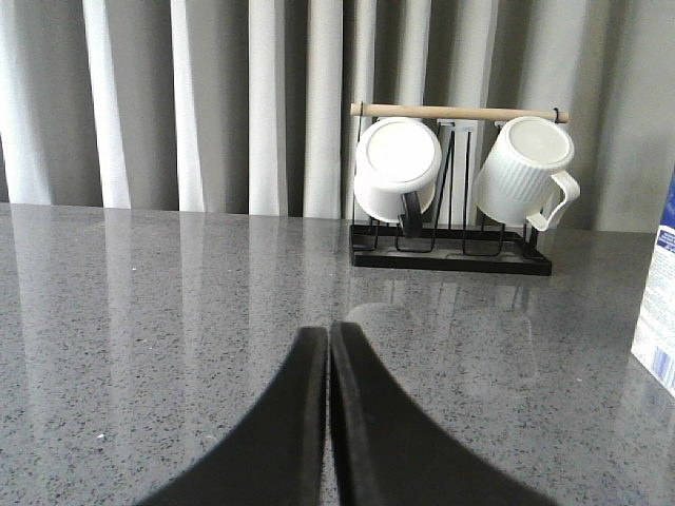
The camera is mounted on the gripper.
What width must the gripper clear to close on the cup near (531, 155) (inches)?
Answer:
3.8 in
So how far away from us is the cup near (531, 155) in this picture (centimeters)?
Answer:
51.6 cm
